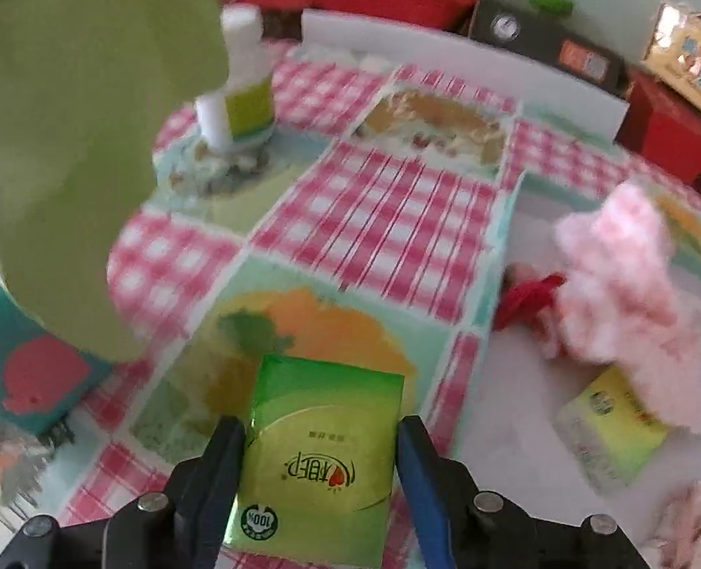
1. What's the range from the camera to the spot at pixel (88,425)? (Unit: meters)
Roughly 0.153m.
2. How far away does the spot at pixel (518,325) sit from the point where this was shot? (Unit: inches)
I'd estimate 7.6in.
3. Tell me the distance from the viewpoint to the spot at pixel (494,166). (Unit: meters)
I'd estimate 0.280m.
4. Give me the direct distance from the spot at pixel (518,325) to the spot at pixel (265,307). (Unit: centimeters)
Roughly 12.8cm.
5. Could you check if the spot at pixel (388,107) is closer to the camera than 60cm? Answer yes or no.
Yes.
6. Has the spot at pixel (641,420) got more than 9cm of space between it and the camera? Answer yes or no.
Yes.
